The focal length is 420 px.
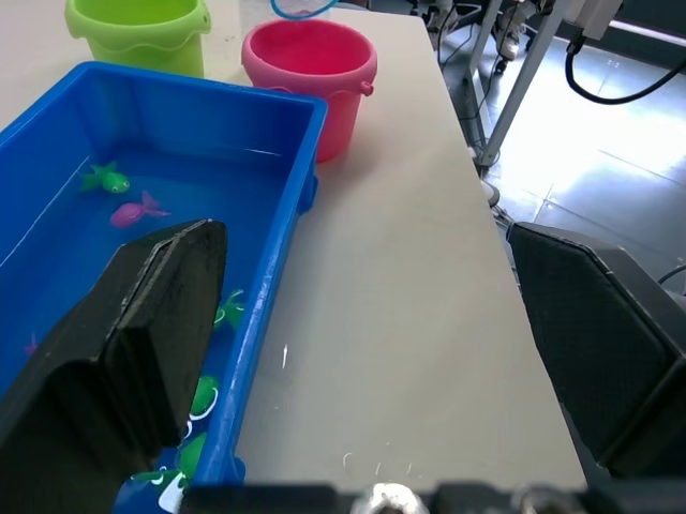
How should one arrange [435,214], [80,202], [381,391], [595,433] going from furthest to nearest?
[435,214], [80,202], [381,391], [595,433]

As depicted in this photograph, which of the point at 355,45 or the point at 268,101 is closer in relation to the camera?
the point at 268,101

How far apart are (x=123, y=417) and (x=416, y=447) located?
214 mm

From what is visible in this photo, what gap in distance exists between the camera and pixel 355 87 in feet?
1.163

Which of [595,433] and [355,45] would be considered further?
[355,45]

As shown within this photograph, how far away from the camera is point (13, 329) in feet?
0.806

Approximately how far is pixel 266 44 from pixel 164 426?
392 mm

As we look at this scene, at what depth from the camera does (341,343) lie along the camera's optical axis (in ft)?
0.925

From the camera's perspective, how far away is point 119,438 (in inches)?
2.47

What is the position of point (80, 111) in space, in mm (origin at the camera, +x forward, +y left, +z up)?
(321, 202, 111)

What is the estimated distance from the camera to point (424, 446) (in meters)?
0.243

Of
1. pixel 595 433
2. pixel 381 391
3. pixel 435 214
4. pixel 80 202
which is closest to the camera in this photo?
pixel 595 433

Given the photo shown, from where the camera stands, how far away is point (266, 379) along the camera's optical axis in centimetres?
25.9

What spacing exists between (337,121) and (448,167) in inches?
5.05

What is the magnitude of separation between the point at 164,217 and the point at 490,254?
260mm

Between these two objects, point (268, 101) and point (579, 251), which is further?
point (268, 101)

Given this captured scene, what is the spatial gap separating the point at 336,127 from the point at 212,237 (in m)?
0.312

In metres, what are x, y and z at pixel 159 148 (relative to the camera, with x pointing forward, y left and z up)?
(0.365, 0.160, 0.094)

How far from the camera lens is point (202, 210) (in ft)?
1.067

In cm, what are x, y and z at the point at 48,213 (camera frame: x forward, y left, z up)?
(29.8, 21.1, 3.0)

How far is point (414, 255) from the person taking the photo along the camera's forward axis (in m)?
0.342

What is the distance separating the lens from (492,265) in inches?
13.51

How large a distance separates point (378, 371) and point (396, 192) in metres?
0.182
